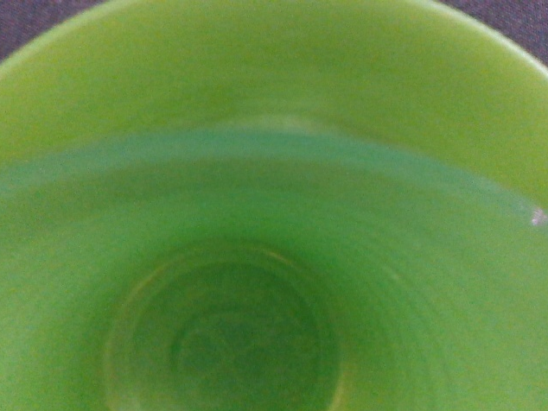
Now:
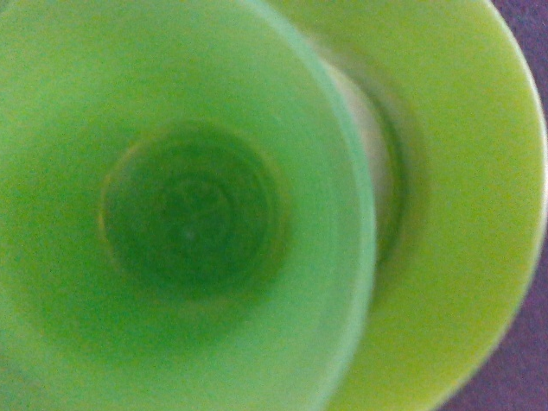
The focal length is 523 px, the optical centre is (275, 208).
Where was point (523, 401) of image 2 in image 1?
out of view
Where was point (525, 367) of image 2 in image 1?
out of view
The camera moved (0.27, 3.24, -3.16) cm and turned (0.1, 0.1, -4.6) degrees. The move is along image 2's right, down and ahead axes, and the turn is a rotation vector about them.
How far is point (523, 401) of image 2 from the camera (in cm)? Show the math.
Match in image 1: out of view, so can't triangulate
Depth ~ 15.3 cm
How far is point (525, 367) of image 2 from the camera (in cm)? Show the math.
Match in image 1: out of view, so can't triangulate
Depth ~ 15.2 cm
